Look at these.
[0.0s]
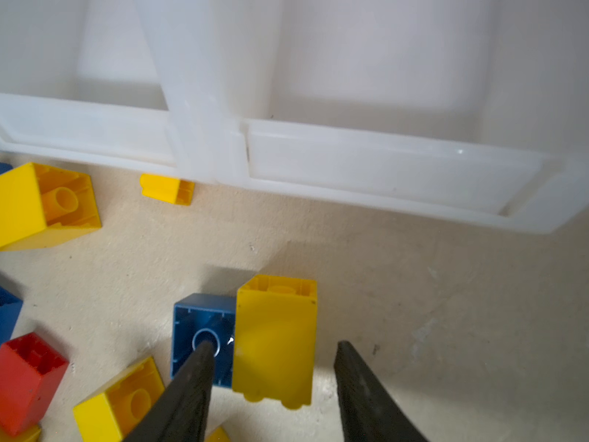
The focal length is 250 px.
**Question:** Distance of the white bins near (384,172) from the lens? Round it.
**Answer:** Roughly 8 centimetres from the viewpoint.

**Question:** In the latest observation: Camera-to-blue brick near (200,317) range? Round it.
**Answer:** I'd say 12 centimetres.

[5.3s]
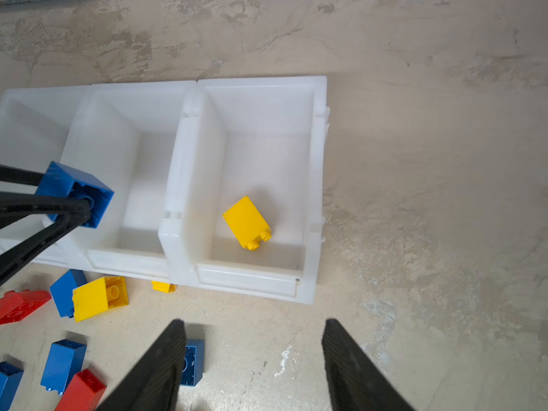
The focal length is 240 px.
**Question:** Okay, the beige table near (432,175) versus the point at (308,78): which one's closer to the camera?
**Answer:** It's the point at (308,78).

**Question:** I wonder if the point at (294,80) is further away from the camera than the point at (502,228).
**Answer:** no

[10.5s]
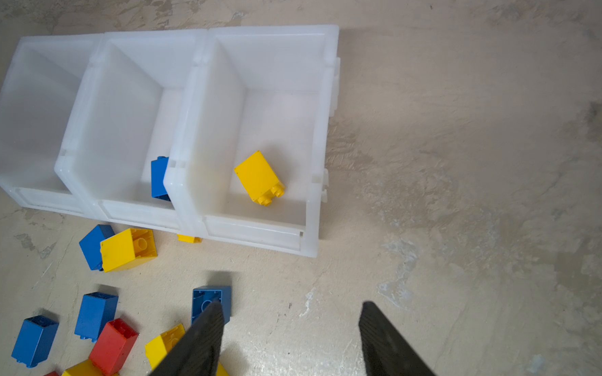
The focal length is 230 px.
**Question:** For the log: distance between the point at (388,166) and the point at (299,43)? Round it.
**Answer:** Around 14 centimetres.

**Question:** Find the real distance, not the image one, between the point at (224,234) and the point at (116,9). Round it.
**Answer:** Approximately 40 centimetres.

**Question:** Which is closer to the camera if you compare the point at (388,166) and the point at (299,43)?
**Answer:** The point at (299,43) is closer.

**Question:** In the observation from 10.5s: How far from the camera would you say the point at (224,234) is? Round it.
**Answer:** Approximately 21 centimetres.

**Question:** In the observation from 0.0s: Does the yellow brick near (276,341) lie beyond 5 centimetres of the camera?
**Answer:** yes

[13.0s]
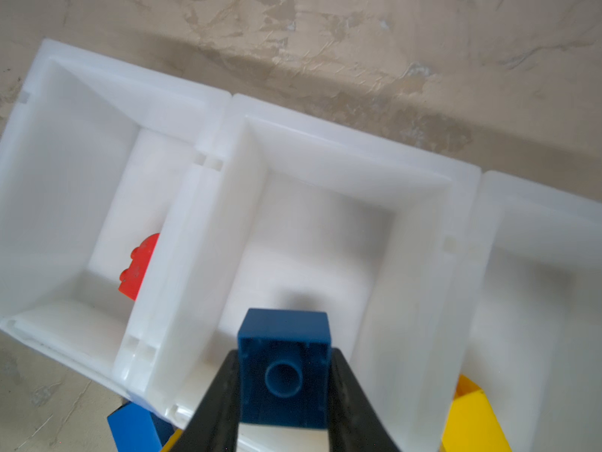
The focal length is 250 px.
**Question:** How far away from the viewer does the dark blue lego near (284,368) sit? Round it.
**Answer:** It's 9 centimetres away.

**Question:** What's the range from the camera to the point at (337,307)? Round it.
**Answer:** It's about 19 centimetres away.

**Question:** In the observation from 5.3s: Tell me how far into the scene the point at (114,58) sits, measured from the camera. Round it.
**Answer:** That's 35 centimetres.

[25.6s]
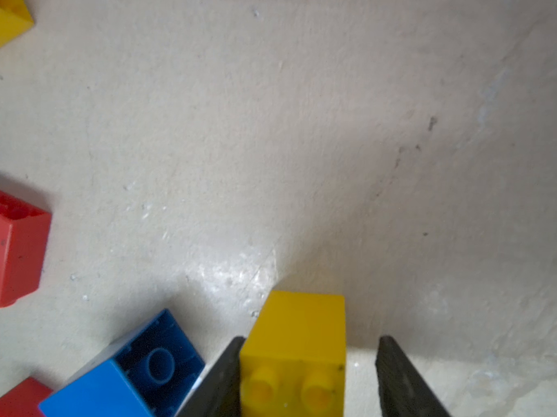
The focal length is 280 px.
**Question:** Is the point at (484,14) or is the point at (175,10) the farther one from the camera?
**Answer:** The more distant is the point at (175,10).

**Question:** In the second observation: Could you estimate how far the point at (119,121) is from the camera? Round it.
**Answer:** The depth is 26 centimetres.

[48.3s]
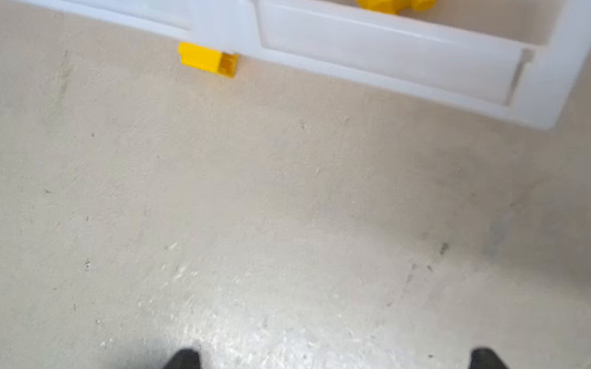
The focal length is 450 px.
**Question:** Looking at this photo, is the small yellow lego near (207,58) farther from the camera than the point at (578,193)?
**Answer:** yes

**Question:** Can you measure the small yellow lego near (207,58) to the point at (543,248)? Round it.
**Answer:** 15 centimetres

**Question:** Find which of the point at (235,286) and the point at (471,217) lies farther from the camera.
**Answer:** Looks like the point at (235,286).

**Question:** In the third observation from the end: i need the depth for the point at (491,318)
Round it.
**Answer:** About 18 centimetres.

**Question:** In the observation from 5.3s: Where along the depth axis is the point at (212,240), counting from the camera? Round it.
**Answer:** 26 centimetres, roughly.

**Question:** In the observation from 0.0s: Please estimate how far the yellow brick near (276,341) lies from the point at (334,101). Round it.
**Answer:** Roughly 10 centimetres.

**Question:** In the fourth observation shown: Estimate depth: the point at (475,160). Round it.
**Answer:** Estimated at 20 centimetres.

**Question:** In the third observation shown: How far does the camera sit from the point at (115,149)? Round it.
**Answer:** I'd estimate 24 centimetres.

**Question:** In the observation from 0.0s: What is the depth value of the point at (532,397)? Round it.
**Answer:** The camera is 12 centimetres from the point at (532,397).

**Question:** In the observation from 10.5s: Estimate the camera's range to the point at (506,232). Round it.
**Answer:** Roughly 22 centimetres from the viewpoint.

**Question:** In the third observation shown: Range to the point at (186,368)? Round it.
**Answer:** 6 centimetres.

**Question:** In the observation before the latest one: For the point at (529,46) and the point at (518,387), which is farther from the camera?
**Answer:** The point at (518,387), it's more distant.

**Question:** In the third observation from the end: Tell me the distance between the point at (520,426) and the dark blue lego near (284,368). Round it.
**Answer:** Roughly 18 centimetres.

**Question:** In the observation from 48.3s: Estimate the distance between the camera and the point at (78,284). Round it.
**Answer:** Close to 24 centimetres.

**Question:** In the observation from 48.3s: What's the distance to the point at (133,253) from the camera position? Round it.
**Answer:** 23 centimetres or so.

